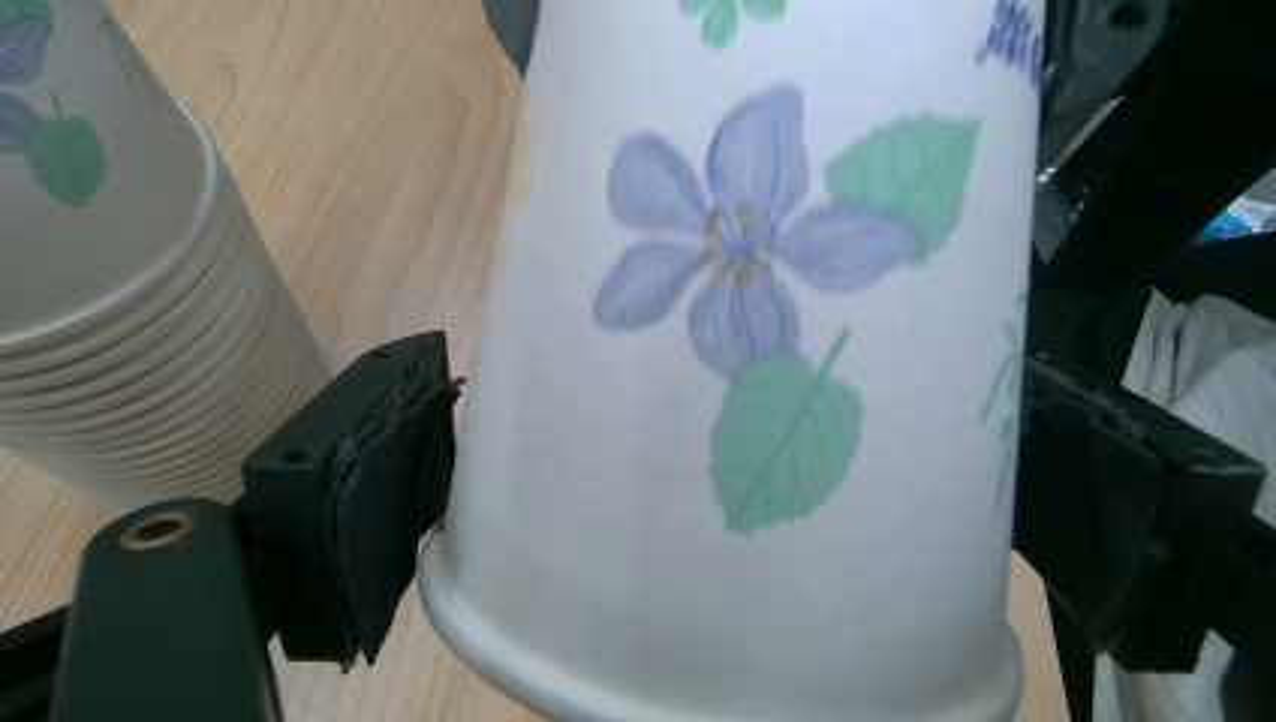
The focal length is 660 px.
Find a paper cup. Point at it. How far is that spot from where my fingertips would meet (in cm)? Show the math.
Where the fingertips would meet: at (696, 372), depth ~ 11.2 cm
Paper cup: at (720, 549), depth ~ 5.7 cm
Forward = object depth - fingertip depth = 5.7 - 11.2 = -5.5 cm
Right of the fingertips ~ -0.3 cm
Down from the fingertips ~ 1.4 cm
Distance = sqrt(forward**2 + right**2 + down**2) = sqrt((-5.5)**2 + (-0.3)**2 + 1.4**2) = 5.7 cm
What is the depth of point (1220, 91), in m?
0.323
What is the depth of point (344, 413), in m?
0.073
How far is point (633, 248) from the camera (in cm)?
5.7
